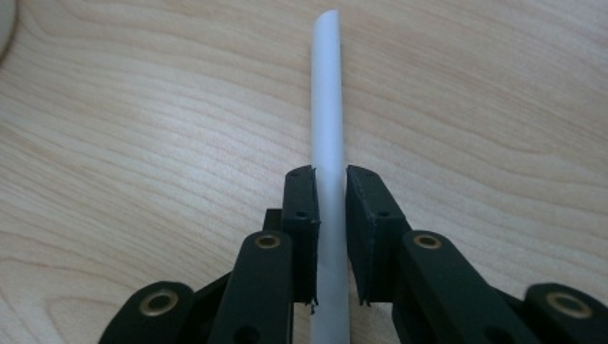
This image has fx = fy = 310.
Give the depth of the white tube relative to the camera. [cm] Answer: 10.8
